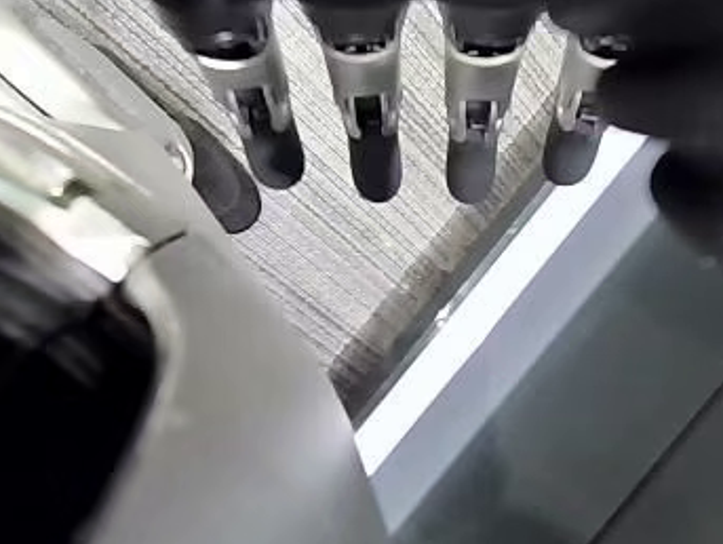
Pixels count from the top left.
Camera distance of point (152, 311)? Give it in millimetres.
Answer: Approx. 105 millimetres.
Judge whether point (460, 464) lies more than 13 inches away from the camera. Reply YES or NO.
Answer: YES.
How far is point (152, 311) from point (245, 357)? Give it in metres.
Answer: Approx. 0.015 metres.
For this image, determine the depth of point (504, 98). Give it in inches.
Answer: Approx. 6.9 inches.
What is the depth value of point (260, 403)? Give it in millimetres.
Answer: Approx. 99 millimetres.
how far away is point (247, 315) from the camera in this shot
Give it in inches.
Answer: Approx. 4.6 inches.
